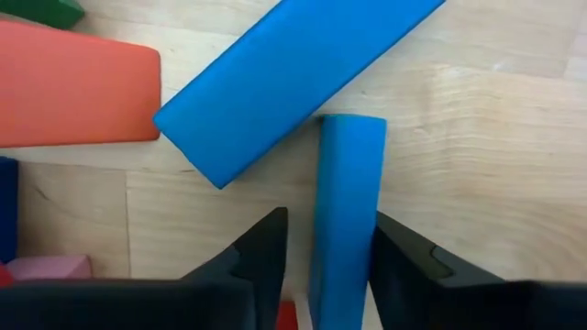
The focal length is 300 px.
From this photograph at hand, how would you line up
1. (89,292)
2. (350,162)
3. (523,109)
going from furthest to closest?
1. (523,109)
2. (350,162)
3. (89,292)

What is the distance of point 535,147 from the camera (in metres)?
0.116

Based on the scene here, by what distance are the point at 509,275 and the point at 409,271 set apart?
3.81 inches

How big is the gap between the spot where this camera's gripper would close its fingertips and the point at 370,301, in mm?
47

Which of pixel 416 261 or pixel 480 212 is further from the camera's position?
pixel 480 212

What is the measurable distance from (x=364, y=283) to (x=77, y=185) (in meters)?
0.100

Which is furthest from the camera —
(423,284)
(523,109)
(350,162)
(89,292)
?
(523,109)

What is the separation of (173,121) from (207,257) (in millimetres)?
55

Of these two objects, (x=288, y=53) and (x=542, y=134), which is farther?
(x=542, y=134)

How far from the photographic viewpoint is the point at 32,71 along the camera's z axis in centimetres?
7.2

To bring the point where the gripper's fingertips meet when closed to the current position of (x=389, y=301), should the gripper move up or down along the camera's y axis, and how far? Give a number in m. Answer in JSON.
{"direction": "down", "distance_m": 0.017}

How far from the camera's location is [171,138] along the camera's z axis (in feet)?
0.284

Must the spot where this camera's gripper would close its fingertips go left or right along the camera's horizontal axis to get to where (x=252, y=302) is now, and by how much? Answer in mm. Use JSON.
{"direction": "left", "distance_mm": 19}

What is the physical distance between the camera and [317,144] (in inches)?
4.20

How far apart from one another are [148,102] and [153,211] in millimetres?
39

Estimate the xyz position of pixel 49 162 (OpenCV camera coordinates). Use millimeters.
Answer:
(-83, -1, 99)

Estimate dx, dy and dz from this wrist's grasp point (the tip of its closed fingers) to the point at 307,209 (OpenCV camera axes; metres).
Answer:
(-0.006, -0.002, 0.003)

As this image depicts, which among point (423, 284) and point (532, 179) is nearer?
point (423, 284)

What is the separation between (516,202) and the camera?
0.121m

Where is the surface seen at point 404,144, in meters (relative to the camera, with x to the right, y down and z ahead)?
(0.041, -0.008, 0.110)

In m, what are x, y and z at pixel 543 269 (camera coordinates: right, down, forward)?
(0.111, 0.046, 0.131)

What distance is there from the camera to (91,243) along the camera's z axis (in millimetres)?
107

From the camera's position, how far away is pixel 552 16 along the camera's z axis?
0.341 feet

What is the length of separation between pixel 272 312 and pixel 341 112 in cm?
6.7

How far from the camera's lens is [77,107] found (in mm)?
80

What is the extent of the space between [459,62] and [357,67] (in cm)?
4.5

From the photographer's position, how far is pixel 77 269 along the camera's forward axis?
100 millimetres
